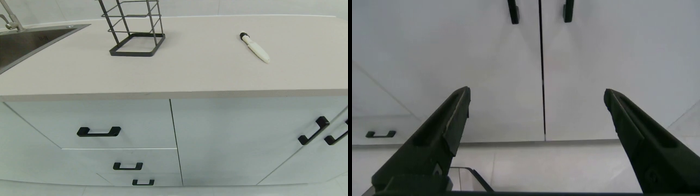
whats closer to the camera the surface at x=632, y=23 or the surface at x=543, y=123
surface at x=632, y=23

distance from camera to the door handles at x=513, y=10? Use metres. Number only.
0.216

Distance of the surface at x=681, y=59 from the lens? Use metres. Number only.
0.291

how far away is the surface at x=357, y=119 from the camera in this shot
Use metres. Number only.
0.553

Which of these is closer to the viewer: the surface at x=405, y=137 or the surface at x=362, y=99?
surface at x=362, y=99

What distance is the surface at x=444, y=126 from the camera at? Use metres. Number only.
0.085

